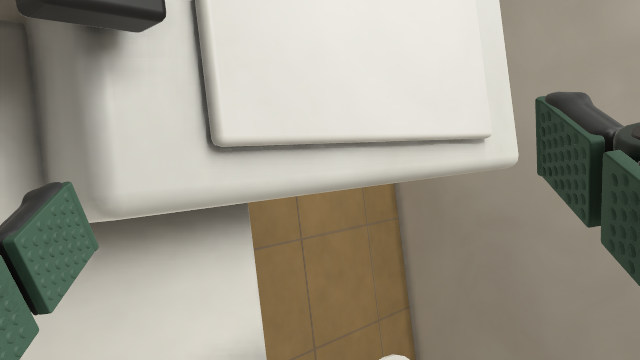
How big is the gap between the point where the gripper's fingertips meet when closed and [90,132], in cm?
24.6

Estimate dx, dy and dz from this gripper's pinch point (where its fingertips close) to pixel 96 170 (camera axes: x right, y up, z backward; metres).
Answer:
(-0.141, 0.005, -0.196)

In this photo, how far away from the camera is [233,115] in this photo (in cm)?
42.9

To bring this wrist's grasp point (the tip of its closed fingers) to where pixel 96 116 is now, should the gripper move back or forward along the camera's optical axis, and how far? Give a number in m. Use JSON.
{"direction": "forward", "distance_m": 0.197}

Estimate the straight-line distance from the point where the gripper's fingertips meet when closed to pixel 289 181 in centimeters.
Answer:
32.1

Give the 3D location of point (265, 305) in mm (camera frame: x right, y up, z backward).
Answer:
(-164, -377, -1688)

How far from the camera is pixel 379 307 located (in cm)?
211.1

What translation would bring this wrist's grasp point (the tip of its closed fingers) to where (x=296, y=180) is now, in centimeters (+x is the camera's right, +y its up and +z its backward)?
(-1.6, -0.2, -32.6)

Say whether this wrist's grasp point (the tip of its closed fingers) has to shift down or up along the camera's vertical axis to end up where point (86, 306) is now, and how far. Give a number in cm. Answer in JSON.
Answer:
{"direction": "down", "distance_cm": 9.7}

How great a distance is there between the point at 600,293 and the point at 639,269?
6.201 ft

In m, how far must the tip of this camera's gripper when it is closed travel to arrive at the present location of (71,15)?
0.224

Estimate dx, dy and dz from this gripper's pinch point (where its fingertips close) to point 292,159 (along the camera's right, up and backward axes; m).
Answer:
(-0.019, 0.017, -0.324)

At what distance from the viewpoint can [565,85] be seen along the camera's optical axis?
1.807 meters

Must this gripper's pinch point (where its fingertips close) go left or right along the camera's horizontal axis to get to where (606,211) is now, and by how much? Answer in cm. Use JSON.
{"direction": "right", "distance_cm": 7.0}

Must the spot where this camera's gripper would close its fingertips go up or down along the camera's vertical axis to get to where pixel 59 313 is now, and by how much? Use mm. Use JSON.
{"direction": "down", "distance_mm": 99}

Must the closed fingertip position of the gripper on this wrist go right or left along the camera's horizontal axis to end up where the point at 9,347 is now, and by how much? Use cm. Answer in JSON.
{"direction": "left", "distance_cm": 6.8}

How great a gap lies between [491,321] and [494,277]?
0.536ft

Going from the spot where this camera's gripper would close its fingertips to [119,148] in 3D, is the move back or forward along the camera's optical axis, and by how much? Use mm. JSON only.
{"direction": "forward", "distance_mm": 202}

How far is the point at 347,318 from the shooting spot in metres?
1.966

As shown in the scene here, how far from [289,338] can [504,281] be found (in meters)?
0.795
